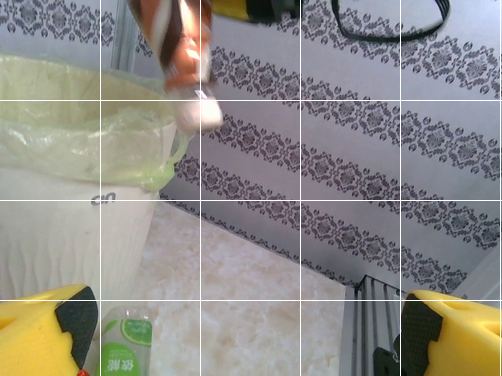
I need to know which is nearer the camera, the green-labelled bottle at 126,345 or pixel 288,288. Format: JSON {"estimate": "green-labelled bottle at 126,345"}
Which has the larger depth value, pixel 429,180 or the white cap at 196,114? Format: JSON {"estimate": "pixel 429,180"}
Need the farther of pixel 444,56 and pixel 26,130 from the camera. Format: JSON {"estimate": "pixel 444,56"}
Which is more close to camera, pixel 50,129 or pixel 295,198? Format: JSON {"estimate": "pixel 50,129"}
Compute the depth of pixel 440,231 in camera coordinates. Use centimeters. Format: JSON {"estimate_cm": 63.6}
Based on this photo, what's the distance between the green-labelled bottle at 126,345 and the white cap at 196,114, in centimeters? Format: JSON {"estimate_cm": 29.0}
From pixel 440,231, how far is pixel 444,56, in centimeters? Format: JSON {"estimate_cm": 34.1}
